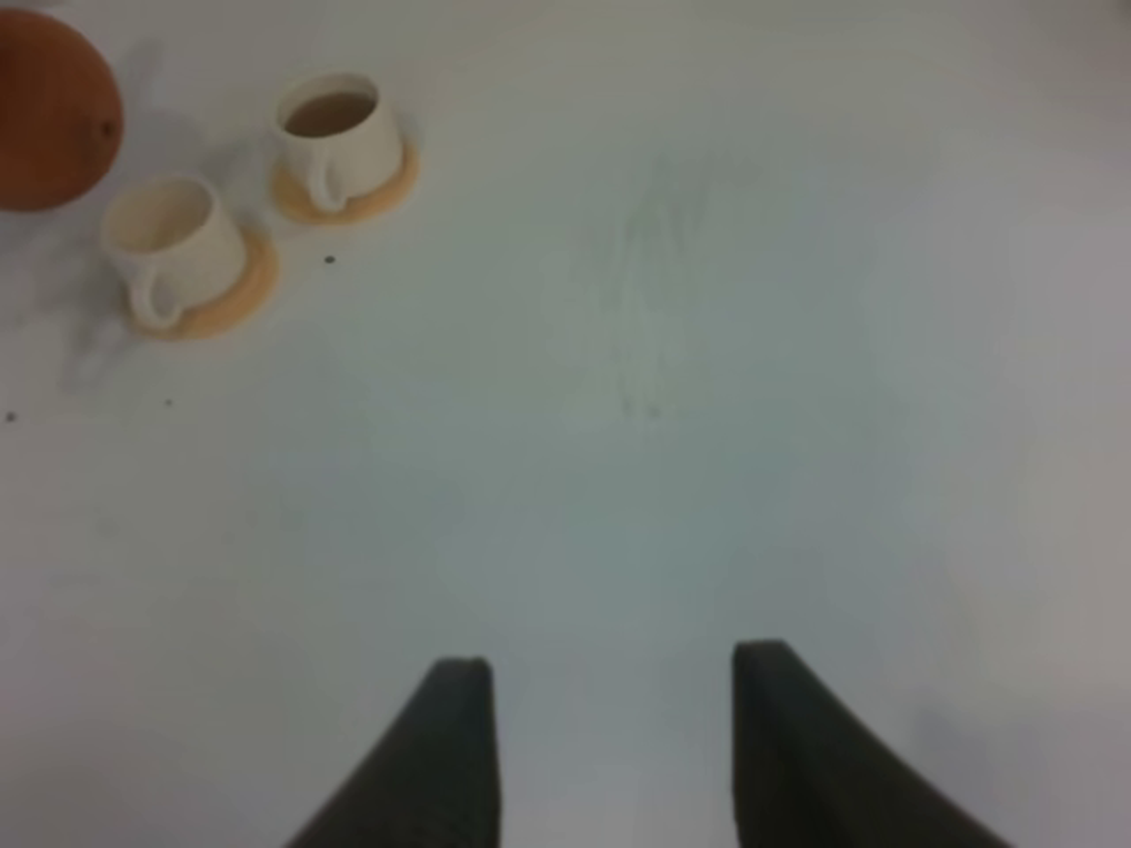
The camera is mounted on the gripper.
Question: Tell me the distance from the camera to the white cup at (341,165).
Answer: 21.4 in.

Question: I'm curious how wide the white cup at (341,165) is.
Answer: 2.3 in.

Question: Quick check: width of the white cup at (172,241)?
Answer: 2.2 in.

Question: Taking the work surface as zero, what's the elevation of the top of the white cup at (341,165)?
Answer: 1.8 in.

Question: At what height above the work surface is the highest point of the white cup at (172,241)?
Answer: 1.9 in.

